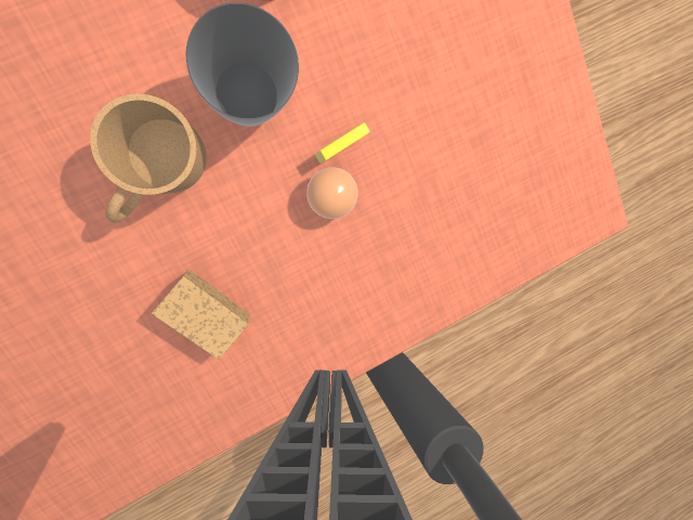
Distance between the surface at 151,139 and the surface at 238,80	110 mm
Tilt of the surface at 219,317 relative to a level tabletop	0°
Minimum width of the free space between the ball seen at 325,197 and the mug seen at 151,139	110 mm
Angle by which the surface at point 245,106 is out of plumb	90°
